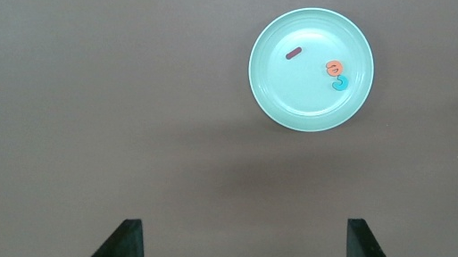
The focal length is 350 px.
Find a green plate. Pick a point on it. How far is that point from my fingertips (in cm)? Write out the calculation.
Where the fingertips would meet: pixel (246, 226), depth ≈ 16.4 cm
Green plate: pixel (295, 91), depth ≈ 57.2 cm
Ahead = object depth − fingertip depth = 57.2 − 16.4 = 40.8 cm
Right of the fingertips ≈ 5.7 cm
Down from the fingertips ≈ -7.0 cm
Total distance = √(ahead² + right² + down²) = √(40.8² + 5.7² + (-7.0)²) = 41.8 cm
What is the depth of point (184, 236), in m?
0.625
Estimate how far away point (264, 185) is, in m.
0.605
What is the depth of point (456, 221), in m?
0.604
